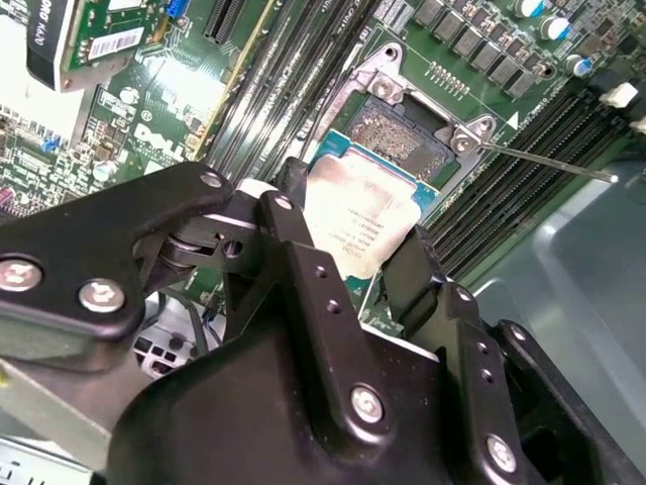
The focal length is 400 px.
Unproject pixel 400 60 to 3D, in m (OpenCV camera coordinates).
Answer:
(0.034, -0.079, 0.175)

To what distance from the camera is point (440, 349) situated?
0.332ft

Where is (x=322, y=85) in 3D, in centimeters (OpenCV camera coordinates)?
(0.0, -7.0, 18.2)

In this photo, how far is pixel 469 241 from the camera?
223mm

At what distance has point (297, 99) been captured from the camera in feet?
0.611

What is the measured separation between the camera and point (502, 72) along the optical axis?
6.70 inches

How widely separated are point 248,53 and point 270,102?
0.90 inches

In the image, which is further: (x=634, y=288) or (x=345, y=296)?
(x=634, y=288)

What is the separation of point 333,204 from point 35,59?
0.103 metres

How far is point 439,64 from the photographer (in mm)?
176

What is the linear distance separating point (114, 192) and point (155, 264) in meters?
0.023

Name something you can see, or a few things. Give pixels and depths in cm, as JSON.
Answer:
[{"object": "cpu", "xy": [375, 202], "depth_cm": 14.6}, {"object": "bare socket", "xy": [396, 130], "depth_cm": 19.1}]

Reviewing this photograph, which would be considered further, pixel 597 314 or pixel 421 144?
pixel 421 144

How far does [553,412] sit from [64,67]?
0.165 m

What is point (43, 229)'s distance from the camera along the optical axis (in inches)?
2.68

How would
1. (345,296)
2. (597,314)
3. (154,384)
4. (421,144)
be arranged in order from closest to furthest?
(154,384) < (345,296) < (597,314) < (421,144)

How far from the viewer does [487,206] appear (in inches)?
8.26

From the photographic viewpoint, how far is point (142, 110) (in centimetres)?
19.6
